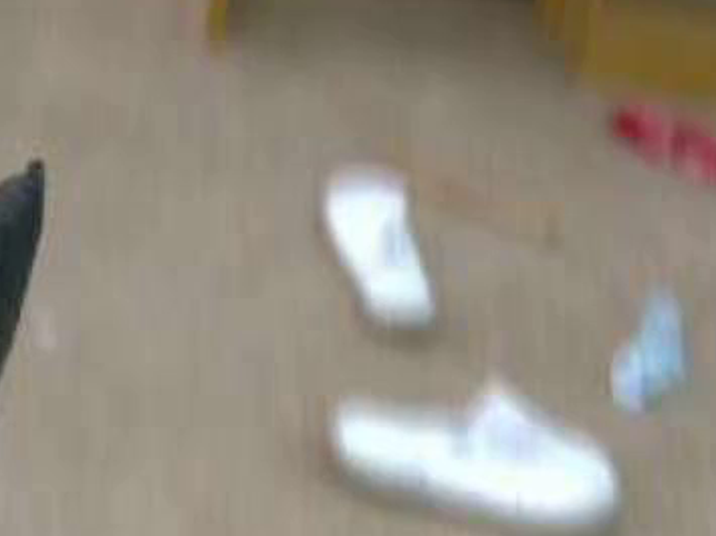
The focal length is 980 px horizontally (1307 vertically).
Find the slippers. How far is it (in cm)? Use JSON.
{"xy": [479, 460], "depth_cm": 88.6}
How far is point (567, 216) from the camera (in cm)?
135.5
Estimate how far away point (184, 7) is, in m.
1.721
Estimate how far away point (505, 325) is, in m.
1.116
